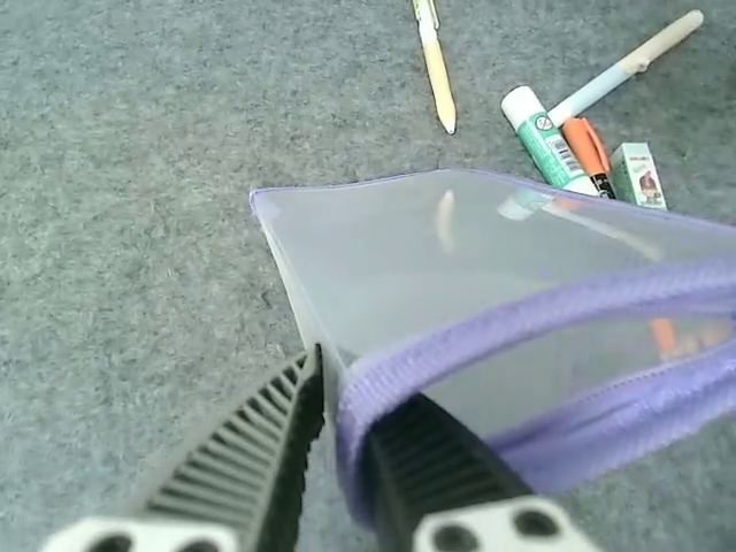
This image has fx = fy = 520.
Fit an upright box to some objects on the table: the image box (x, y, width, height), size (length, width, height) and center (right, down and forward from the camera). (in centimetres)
- small green white box: [611, 143, 56, 67], [4.1, 2.0, 1.5], [15.1, -5.3, 29.9] cm

